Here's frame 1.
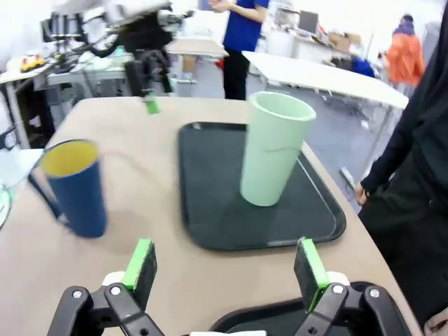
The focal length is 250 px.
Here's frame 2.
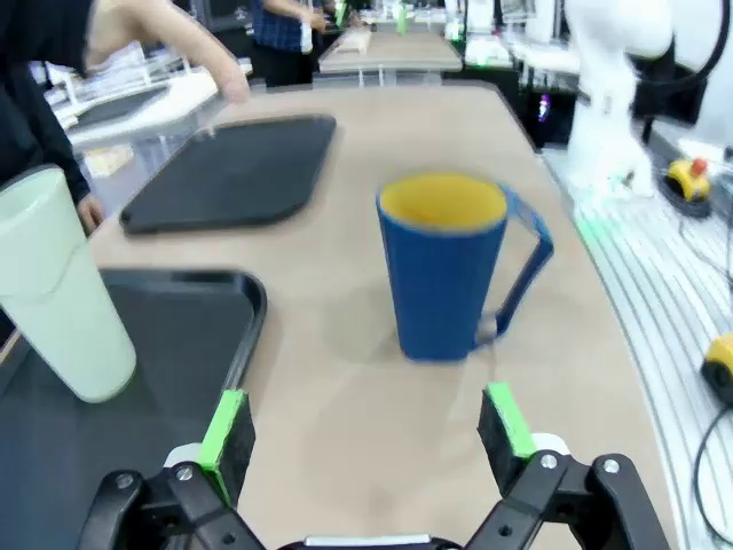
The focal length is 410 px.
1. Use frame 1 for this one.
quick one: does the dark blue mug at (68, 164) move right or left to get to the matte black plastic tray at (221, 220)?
Right.
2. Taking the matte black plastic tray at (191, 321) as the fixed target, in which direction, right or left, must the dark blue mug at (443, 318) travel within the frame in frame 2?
Left.
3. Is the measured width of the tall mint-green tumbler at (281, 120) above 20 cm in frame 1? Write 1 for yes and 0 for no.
0
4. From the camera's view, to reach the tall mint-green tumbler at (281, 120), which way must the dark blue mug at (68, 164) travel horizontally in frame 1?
Right.
